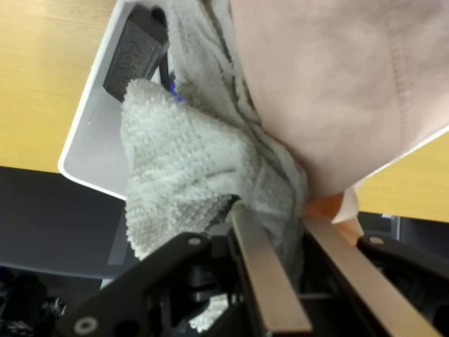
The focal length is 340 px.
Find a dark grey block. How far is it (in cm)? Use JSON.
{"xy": [134, 54], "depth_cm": 41.3}
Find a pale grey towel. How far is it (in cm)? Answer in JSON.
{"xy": [184, 154], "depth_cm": 14.3}
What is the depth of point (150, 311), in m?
0.090
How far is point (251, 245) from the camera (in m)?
0.109
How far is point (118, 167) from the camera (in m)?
0.453
